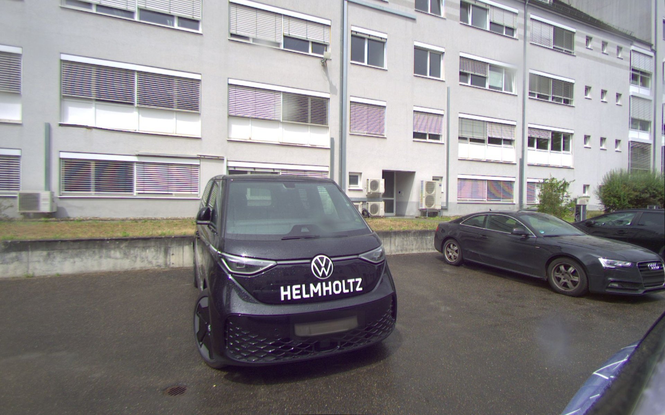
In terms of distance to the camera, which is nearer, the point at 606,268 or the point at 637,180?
the point at 606,268

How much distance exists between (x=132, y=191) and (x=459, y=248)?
10800 millimetres

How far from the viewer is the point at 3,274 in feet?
20.9

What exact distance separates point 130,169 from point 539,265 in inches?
488

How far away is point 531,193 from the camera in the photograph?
19.9 m

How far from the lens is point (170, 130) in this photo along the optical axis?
12562 mm

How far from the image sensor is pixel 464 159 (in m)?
17.8

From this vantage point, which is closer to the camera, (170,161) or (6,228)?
(6,228)

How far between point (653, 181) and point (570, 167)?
16.0 ft

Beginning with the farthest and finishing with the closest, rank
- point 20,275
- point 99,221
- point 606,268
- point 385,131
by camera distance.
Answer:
point 385,131
point 99,221
point 20,275
point 606,268

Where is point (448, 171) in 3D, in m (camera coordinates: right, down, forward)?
(6.08, -1.56, 17.35)

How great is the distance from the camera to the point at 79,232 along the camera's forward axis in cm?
781

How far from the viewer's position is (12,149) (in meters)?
10.7

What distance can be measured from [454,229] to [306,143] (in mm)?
8009

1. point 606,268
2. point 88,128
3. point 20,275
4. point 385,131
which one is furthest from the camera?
point 385,131

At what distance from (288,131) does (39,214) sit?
29.0 ft

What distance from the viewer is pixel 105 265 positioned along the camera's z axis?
700cm

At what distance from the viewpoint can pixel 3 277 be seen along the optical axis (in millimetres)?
6358

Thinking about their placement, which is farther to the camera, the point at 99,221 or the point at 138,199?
the point at 138,199

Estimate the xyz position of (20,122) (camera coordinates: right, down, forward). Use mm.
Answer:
(-9659, -2460, 10800)

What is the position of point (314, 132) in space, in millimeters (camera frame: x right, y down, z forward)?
(-568, -2925, 14756)

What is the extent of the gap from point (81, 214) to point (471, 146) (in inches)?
688

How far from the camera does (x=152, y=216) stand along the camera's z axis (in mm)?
12154
